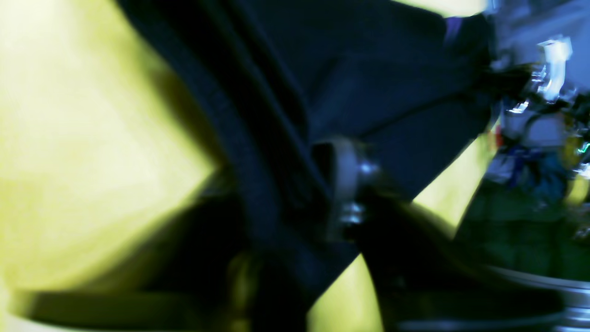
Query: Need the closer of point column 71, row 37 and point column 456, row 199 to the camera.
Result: point column 71, row 37
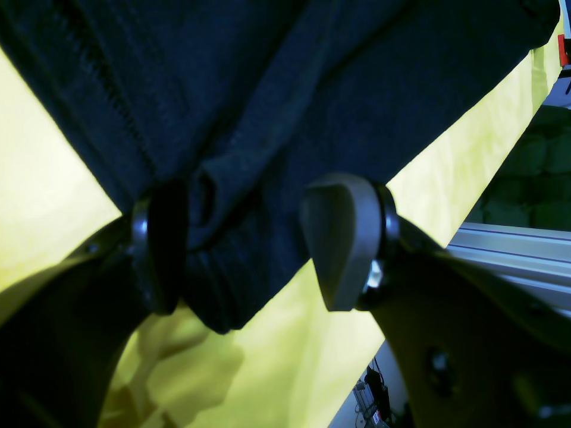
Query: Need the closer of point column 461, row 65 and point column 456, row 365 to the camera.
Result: point column 456, row 365
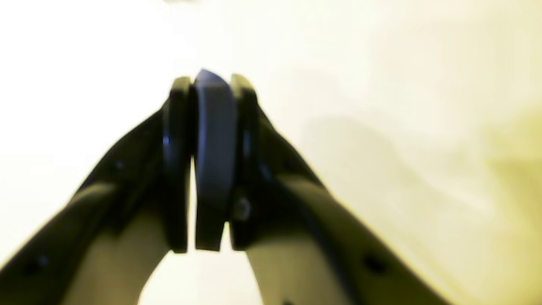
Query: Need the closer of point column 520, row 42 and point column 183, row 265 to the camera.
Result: point column 520, row 42
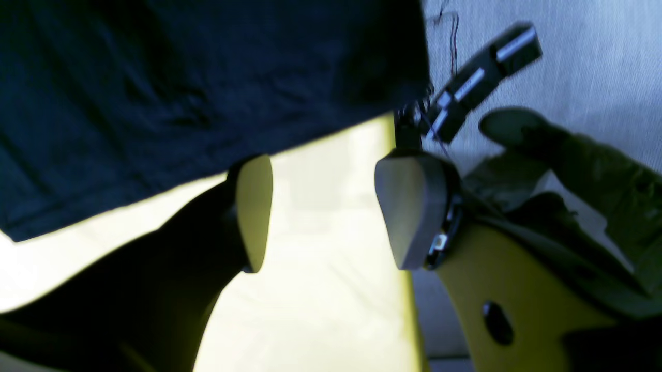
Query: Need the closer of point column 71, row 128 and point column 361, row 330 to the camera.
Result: point column 71, row 128
